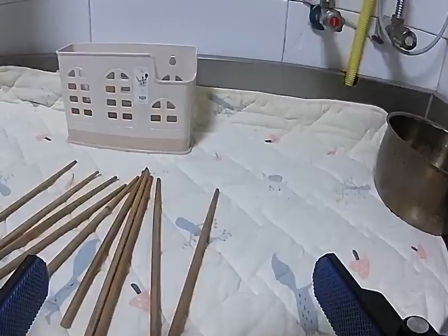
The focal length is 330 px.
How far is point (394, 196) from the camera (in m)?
0.343
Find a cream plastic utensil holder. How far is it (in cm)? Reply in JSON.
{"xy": [127, 95], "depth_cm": 42.6}
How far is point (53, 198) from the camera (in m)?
0.372
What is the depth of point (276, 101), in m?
0.512
